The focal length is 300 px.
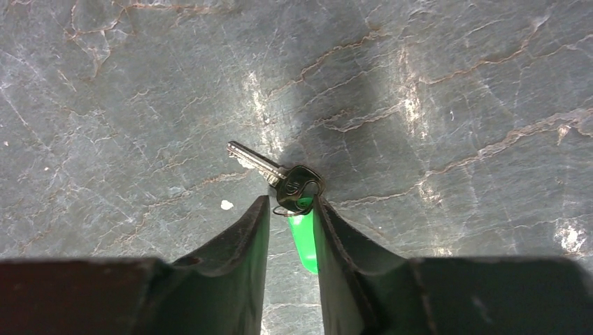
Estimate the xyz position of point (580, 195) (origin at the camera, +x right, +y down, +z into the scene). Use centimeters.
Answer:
(12.6, 1.2, 13.2)

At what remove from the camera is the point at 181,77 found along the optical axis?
14.1 cm

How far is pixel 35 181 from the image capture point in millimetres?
183

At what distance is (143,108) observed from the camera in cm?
15.1

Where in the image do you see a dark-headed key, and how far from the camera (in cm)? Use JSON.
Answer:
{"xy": [296, 187], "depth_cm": 14.9}

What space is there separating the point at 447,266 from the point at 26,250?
27.8cm

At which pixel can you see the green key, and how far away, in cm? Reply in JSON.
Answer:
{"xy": [302, 241], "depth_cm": 16.0}

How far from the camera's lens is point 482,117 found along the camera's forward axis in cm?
12.6

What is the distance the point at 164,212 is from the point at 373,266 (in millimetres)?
143

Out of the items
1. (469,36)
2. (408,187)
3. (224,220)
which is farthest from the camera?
(224,220)

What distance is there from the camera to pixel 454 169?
0.448 feet

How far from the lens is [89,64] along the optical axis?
0.480 feet

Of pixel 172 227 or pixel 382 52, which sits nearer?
pixel 382 52

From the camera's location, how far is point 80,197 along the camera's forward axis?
183mm

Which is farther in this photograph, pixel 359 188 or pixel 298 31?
pixel 359 188

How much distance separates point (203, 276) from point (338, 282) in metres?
0.035

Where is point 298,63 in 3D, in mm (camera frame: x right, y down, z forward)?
(2, -45, 130)

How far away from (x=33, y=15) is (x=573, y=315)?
0.207 meters

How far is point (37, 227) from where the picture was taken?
0.200 metres
